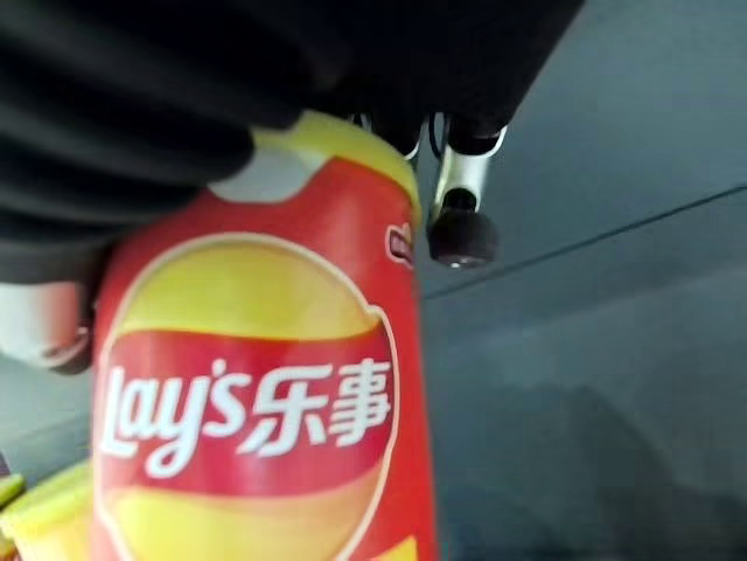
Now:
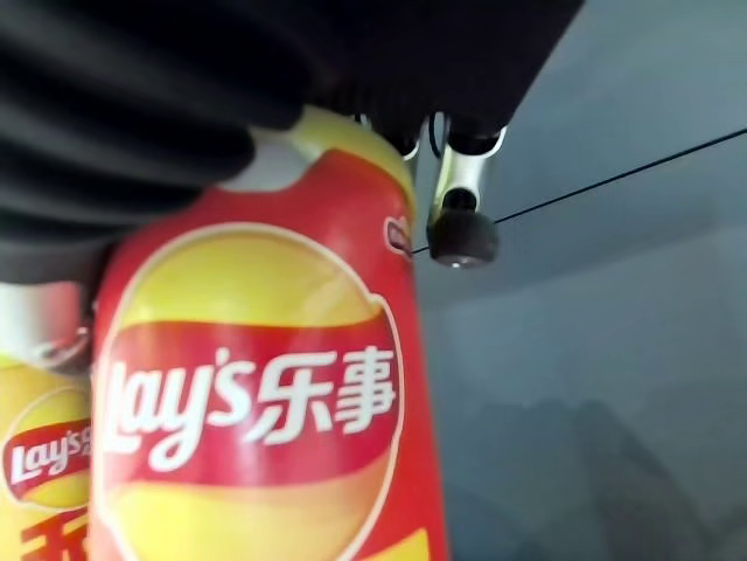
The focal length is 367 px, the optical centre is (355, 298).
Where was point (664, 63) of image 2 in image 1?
[651, 135]
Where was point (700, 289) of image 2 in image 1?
[685, 323]
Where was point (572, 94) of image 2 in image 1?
[569, 158]
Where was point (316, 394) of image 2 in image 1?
moved
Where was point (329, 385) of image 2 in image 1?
moved
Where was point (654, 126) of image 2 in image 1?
[643, 189]
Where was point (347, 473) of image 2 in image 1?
moved
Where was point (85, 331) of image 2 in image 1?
on the gripper
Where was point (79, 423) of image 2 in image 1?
hidden
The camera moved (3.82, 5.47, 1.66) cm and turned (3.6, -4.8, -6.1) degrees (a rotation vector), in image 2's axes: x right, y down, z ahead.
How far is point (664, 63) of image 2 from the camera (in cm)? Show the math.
Match in image 1: (651, 135)
Lens distortion: small
With the camera's turn undone = (651, 135) rotated by (-3.6, 4.8, 6.1) degrees = (713, 186)
Shift in y = 186 − 63 = 123 px
Pixels from centre = 186 − 298 = -112 px
Depth = (focal length × move down − pixels from centre × move ahead) ÷ shift = (367 × 5.47 − (-112) × 1.66) ÷ 123 = (2007.49 − (-185.92)) ÷ 123 = 2193.41 ÷ 123 = 17.8 cm
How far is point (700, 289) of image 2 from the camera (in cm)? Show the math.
Match in image 1: (685, 323)
Lens distortion: small
With the camera's turn undone = (685, 323) rotated by (-3.6, 4.8, 6.1) degrees = (743, 390)
Shift in y = 390 − 289 = 101 px
Pixels from centre = 390 − 298 = 92 px
Depth = (focal length × move down − pixels from centre × move ahead) ÷ shift = (367 × 5.47 − 92 × 1.66) ÷ 101 = (2007.49 − 152.72) ÷ 101 = 1854.77 ÷ 101 = 18.4 cm
